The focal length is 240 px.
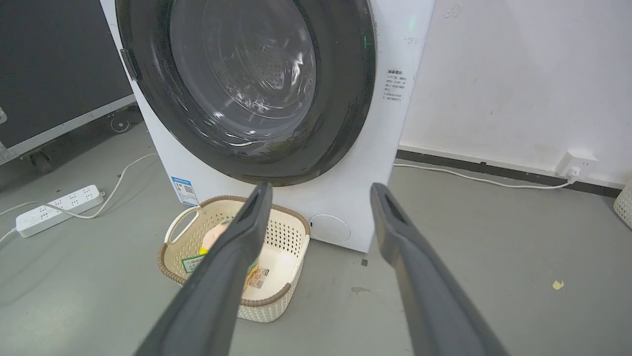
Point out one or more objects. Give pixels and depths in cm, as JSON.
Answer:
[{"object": "white washing machine", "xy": [365, 163], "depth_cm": 47.7}, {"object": "white power strip", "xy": [59, 202], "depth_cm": 78.2}, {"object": "cream basket", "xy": [291, 237], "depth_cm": 63.0}]

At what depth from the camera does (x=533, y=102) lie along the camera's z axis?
779 millimetres

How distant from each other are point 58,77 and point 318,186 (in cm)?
110.5

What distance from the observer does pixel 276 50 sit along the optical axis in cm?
44.5

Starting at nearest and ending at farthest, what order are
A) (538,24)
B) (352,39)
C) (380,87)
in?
1. (352,39)
2. (380,87)
3. (538,24)

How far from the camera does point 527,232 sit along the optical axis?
740 millimetres

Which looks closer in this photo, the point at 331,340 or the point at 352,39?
the point at 352,39

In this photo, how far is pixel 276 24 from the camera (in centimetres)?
41.2

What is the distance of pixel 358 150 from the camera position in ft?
1.52

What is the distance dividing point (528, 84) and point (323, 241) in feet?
2.69

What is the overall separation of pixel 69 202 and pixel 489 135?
4.866ft

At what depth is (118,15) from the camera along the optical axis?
41.1cm

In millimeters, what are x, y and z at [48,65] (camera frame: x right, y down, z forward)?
(-974, -400, 836)

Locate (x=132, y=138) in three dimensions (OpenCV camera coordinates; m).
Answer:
(-0.893, -0.177, 1.176)

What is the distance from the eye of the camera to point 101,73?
3.337 feet

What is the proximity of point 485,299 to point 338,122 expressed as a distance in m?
0.58

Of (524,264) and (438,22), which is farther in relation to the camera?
(438,22)

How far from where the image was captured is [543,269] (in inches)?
25.18
